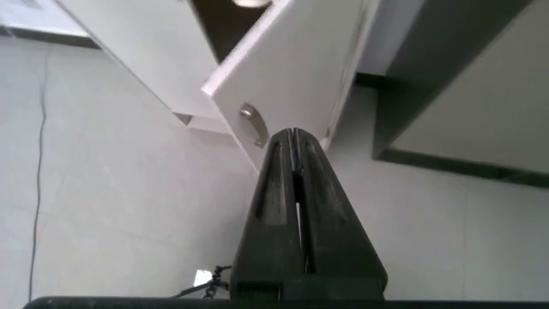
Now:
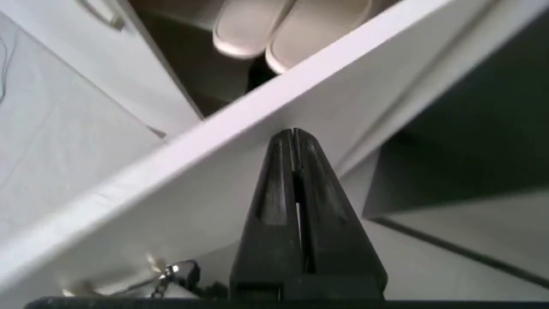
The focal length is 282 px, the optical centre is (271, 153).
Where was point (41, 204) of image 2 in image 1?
[94, 202]
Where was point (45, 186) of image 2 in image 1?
[95, 186]
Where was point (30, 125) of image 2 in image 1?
[72, 139]
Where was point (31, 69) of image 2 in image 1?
[64, 93]
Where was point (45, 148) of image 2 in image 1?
[88, 155]
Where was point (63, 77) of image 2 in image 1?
[92, 94]
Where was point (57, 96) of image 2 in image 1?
[90, 111]
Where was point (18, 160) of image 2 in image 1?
[68, 169]
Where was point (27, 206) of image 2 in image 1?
[82, 205]
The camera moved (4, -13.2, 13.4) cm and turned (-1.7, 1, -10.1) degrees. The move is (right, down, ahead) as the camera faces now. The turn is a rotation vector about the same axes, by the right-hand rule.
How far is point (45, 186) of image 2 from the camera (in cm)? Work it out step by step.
In image 1: (95, 186)
Lens distortion: small
Corrected for the turn = (95, 186) rotated by (1.7, -1, 10.1) degrees = (86, 146)
Parallax in x = 86 - 45 = 41 px
Pixels from centre = 86 - 271 = -185 px
Depth = (focal length * move right - pixels from centre * move ahead) / parallax = (282 * 4 - (-185) * 13.4) / 41 = (1128 - (-2479)) / 41 = 3607 / 41 = 88.0 cm
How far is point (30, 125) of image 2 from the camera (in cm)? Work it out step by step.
In image 1: (72, 139)
Lens distortion: small
Corrected for the turn = (72, 139) rotated by (1.7, -1, 10.1) degrees = (70, 95)
Parallax in x = 70 - 30 = 40 px
Pixels from centre = 70 - 271 = -201 px
Depth = (focal length * move right - pixels from centre * move ahead) / parallax = (282 * 4 - (-201) * 13.4) / 40 = (1128 - (-2693.4)) / 40 = 3821.4 / 40 = 95.5 cm
